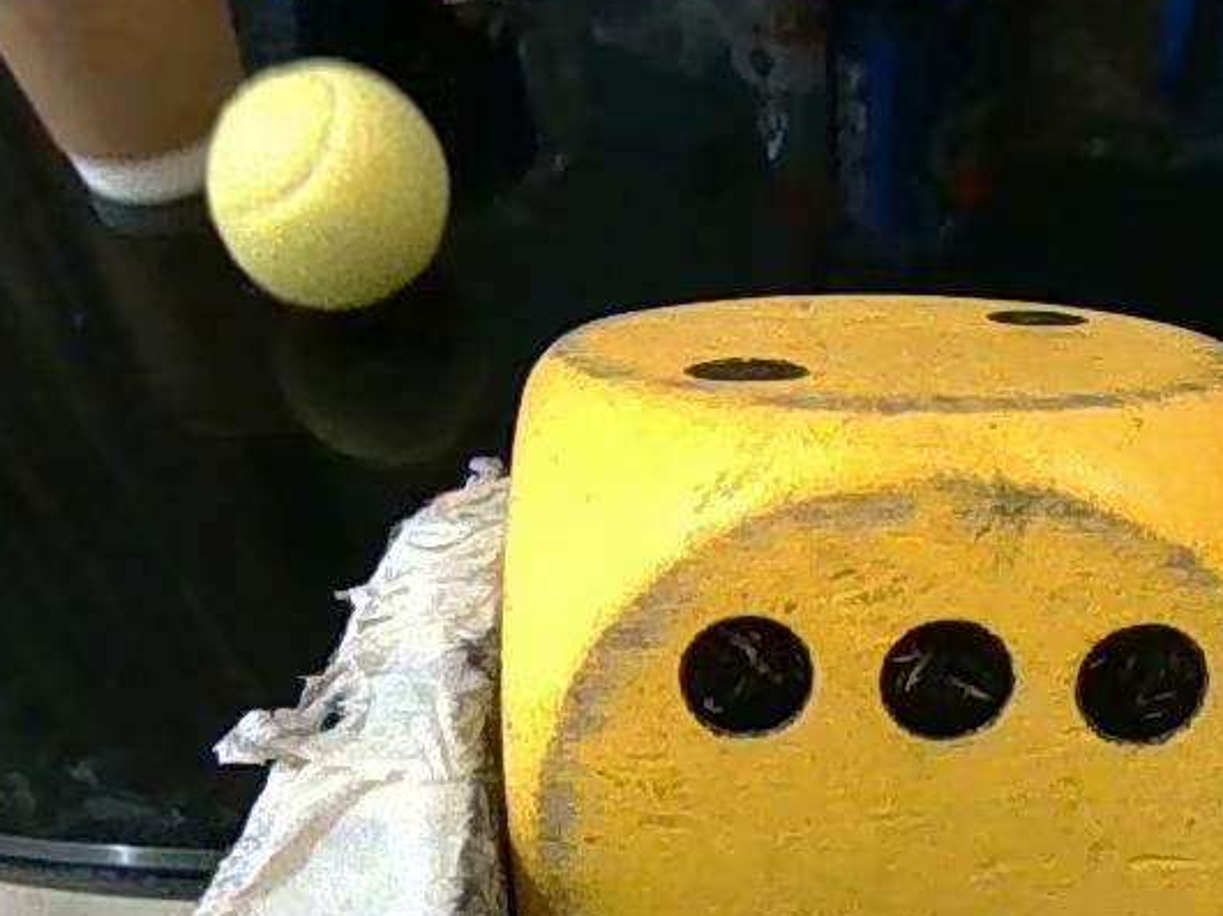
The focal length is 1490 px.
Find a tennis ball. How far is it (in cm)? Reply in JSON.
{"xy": [326, 160], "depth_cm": 39.0}
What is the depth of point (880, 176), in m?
0.46
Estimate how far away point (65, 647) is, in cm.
36.6
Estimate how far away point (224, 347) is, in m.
0.43
